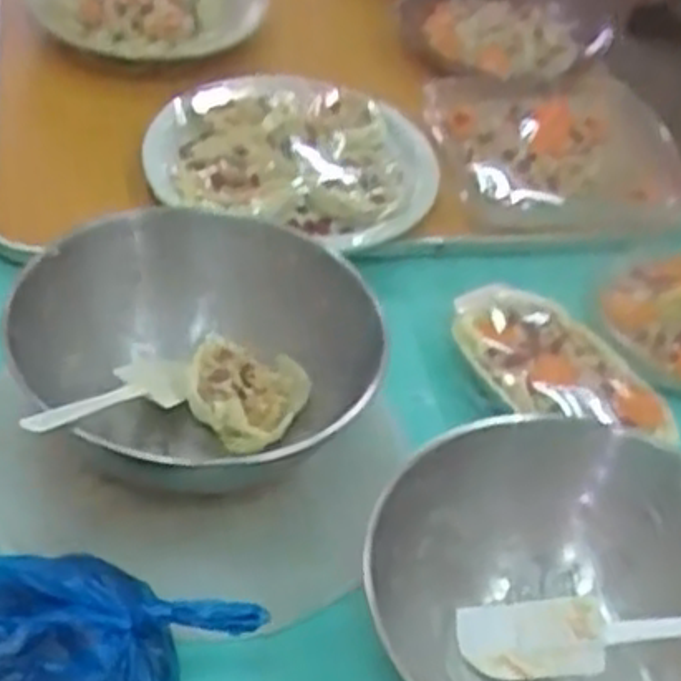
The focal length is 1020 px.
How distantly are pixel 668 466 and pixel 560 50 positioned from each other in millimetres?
652

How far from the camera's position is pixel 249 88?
98.2cm

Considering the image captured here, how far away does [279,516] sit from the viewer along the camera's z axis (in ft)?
2.247

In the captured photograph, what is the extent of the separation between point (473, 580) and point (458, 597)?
1.4 cm

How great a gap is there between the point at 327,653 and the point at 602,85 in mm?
736

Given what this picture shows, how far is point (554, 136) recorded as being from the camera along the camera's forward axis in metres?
0.978

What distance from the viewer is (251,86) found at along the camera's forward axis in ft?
3.205

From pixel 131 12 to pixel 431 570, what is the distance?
2.294 feet

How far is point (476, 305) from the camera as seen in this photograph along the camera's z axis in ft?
2.763

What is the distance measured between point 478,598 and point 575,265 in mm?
367

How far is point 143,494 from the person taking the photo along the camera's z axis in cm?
67.6

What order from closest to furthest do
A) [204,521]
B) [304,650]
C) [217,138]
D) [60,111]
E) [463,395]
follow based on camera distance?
1. [304,650]
2. [204,521]
3. [463,395]
4. [217,138]
5. [60,111]

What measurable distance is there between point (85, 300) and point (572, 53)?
2.149 feet

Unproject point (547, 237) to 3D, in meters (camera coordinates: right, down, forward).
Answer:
(0.173, -0.084, 0.927)

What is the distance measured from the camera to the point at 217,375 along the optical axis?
2.311ft

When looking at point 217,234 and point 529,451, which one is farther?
point 217,234

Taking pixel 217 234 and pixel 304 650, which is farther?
pixel 217 234

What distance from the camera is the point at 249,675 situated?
598 millimetres

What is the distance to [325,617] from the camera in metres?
0.627

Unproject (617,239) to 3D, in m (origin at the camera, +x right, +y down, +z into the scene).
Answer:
(0.233, -0.083, 0.938)

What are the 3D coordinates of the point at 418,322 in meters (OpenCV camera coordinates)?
(0.062, -0.013, 0.873)

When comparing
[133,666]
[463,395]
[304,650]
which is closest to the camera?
[133,666]

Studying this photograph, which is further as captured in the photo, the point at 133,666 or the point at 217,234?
the point at 217,234
